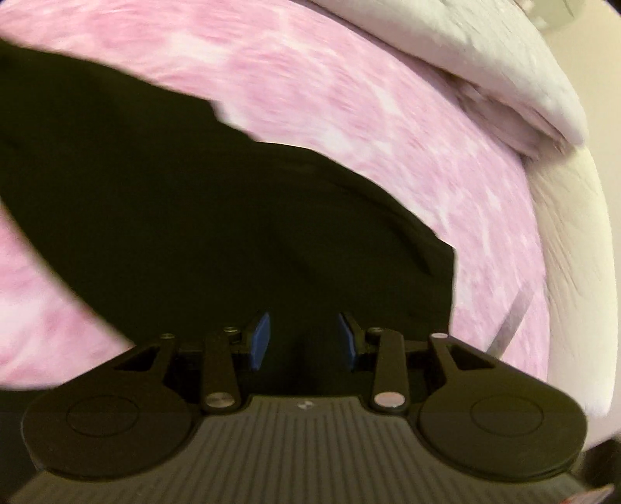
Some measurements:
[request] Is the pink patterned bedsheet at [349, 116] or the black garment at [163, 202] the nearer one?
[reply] black garment
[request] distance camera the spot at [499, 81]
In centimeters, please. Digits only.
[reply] 42.3
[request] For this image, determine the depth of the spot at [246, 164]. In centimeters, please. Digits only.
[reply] 22.4
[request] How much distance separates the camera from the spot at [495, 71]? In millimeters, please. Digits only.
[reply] 400
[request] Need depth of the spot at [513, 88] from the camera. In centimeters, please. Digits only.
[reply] 43.0
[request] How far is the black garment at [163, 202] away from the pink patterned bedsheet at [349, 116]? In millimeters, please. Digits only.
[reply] 246
